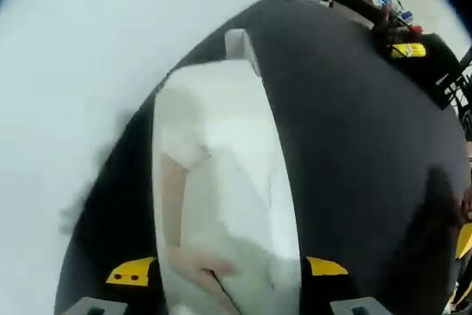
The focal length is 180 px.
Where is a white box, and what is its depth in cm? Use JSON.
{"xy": [226, 188], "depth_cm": 8.5}
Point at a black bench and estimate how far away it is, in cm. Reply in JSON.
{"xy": [359, 146], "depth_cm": 14.9}
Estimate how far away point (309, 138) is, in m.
0.15
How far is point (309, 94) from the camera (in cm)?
16.7
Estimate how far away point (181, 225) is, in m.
0.08
